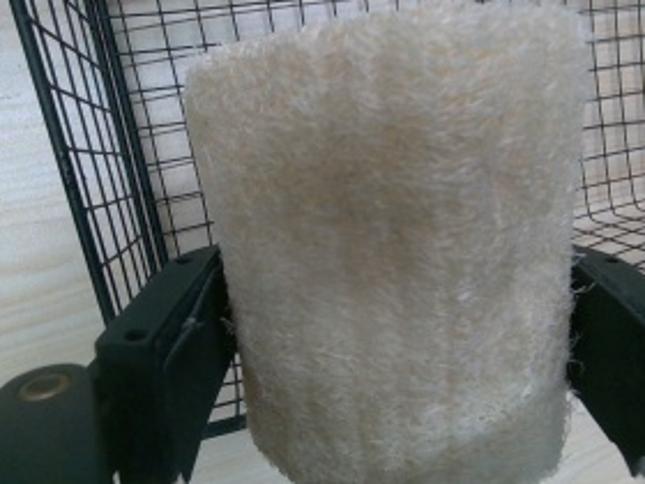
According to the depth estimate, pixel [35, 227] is 18.2 centimeters from the camera.
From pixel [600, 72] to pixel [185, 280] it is 22.7 centimeters.
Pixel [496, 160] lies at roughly 6.2 centimeters from the camera.
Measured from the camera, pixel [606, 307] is 7.7 centimeters away.
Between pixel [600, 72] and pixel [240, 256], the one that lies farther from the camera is pixel [600, 72].
